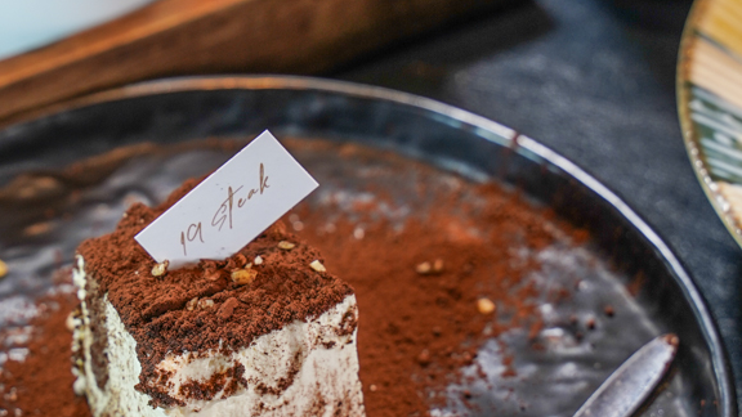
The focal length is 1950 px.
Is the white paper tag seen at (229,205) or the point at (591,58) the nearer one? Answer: Going with the white paper tag seen at (229,205).
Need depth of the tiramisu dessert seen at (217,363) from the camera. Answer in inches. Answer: Around 16.1 inches.
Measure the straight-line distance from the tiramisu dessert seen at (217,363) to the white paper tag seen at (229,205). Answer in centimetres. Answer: Around 3.4 centimetres.
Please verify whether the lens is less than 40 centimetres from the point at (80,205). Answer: No
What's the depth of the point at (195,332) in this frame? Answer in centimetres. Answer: Maybe 40.6 centimetres.
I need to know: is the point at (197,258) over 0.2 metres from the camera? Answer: Yes
